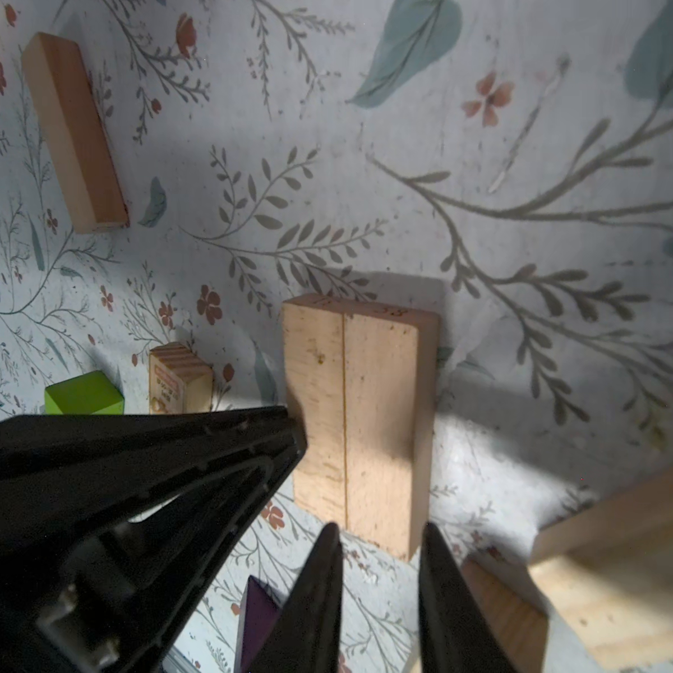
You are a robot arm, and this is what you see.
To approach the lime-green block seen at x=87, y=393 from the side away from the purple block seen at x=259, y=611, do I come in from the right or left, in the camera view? Left
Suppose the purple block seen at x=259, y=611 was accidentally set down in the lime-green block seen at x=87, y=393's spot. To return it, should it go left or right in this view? Right
